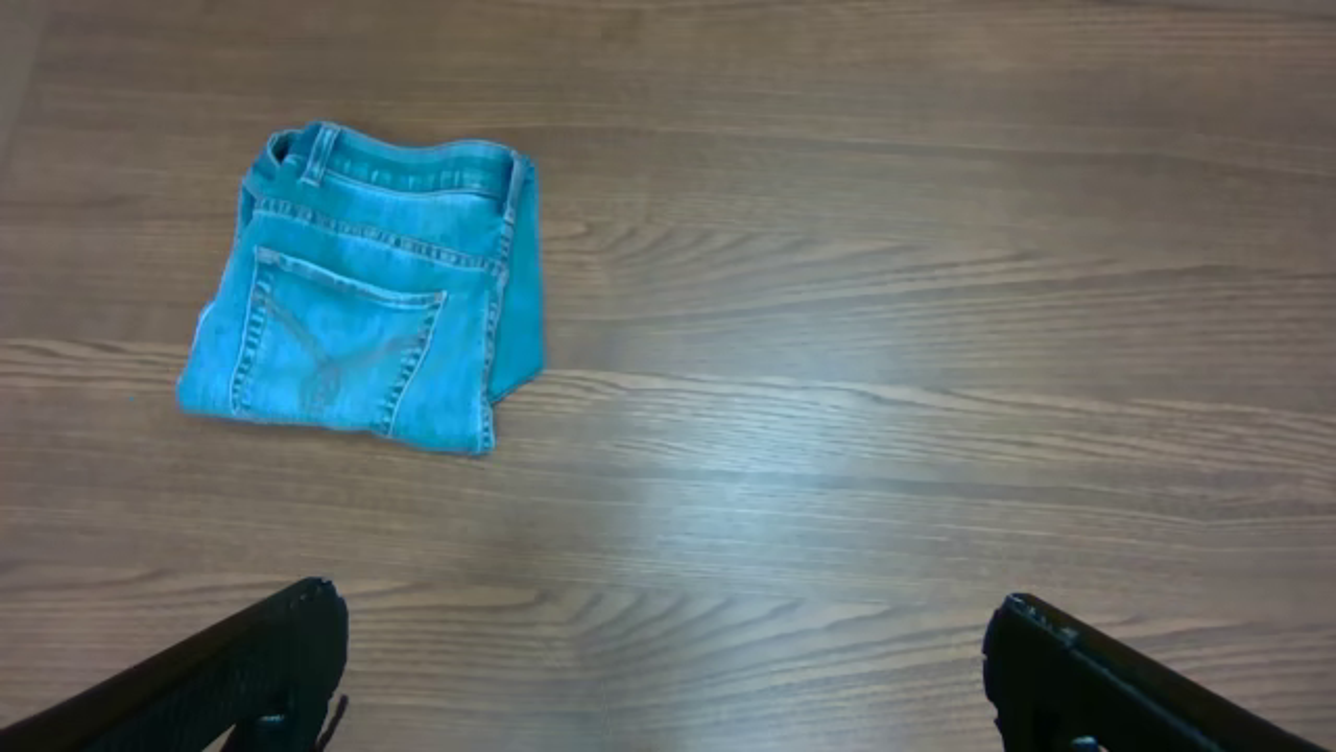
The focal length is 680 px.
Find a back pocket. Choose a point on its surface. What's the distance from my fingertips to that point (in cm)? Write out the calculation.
Where the fingertips would meet: at (663, 617), depth ≈ 9.5 cm
Back pocket: at (337, 341), depth ≈ 47.7 cm
Forward = object depth - fingertip depth = 47.7 - 9.5 = 38.2 cm
Right of the fingertips ≈ -23.4 cm
Down from the fingertips ≈ -5.9 cm
Total distance = √(forward² + right² + down²) = √(38.2² + (-23.4)² + (-5.9)²) = 45.2 cm
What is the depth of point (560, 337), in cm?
52.7
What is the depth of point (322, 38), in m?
0.582
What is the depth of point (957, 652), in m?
0.484
